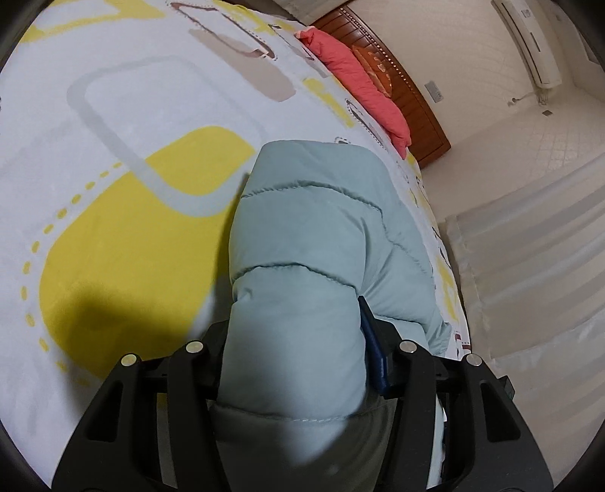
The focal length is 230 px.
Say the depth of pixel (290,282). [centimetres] About 8.9 centimetres
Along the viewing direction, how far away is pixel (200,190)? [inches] About 5.5 inches
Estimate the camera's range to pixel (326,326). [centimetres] About 8.2 centimetres
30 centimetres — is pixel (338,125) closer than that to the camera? No
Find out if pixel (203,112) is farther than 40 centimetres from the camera No
